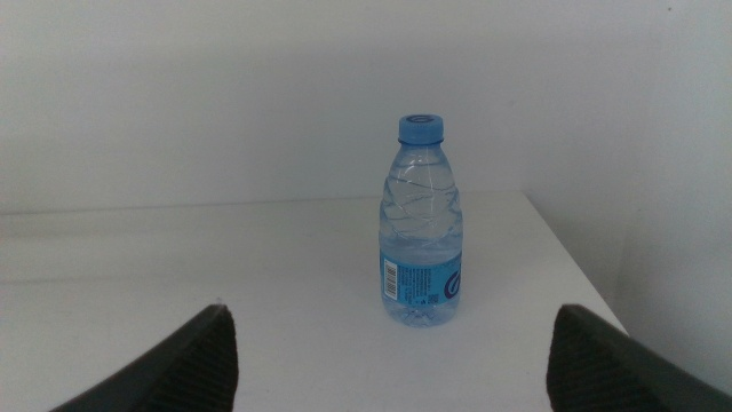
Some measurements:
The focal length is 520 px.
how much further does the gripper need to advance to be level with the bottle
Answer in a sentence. Counting only the direction the gripper points, the bottle is ahead of the jaw tips by 26.1 cm.
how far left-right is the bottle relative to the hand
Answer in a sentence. Taken left-right from the claw, the bottle is located 3.3 cm to the right.
